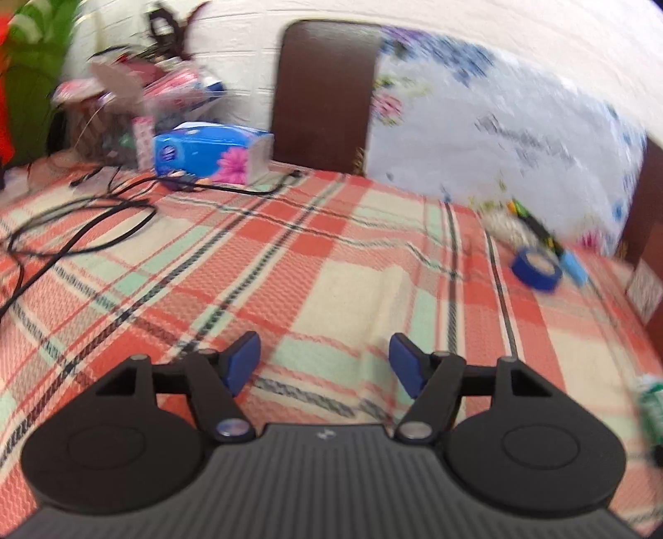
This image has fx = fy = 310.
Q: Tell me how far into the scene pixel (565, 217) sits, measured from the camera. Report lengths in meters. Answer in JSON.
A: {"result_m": 0.373}
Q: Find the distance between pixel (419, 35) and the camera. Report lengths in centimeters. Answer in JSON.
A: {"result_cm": 33.3}
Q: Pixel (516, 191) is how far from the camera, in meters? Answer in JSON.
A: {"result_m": 0.389}
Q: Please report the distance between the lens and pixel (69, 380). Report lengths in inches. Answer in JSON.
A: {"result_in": 4.3}
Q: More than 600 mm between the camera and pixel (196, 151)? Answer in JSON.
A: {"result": false}
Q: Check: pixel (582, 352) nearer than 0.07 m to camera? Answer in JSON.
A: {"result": false}
